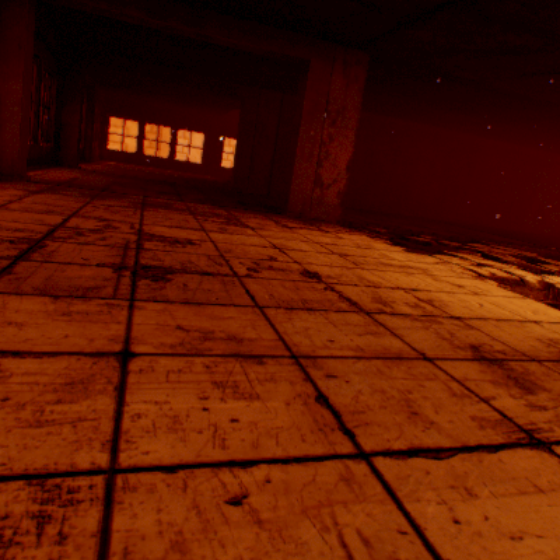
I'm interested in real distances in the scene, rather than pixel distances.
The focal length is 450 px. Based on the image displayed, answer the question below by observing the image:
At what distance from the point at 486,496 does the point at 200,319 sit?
1.18 meters

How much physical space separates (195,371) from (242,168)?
10.7 metres

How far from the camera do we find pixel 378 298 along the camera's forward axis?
8.52 ft

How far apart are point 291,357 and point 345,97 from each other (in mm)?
6127

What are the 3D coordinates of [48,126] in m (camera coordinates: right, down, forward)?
(-5.10, -3.43, 9.96)

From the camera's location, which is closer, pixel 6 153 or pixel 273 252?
pixel 273 252

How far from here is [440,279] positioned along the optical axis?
3524mm

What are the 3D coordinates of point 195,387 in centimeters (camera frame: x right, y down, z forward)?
(-23, 29, 129)

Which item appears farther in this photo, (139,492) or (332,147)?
(332,147)

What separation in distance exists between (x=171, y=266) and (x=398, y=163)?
11366mm

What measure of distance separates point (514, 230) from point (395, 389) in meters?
15.0

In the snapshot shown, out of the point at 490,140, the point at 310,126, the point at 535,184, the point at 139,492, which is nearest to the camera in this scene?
the point at 139,492

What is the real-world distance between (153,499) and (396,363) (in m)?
1.05

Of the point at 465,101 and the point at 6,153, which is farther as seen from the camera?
the point at 465,101

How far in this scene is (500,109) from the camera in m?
8.96

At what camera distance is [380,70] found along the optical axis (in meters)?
7.52

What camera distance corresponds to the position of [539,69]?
6.16m

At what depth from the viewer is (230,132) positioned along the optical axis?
20796 mm

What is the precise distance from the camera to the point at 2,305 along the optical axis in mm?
1681

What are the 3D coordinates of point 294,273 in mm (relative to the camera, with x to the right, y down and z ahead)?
(103, -53, 2933)

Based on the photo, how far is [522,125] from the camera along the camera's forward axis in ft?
33.4

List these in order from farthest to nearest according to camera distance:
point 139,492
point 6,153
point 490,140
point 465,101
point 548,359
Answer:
point 490,140
point 465,101
point 6,153
point 548,359
point 139,492

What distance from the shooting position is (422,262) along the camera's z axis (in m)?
4.27
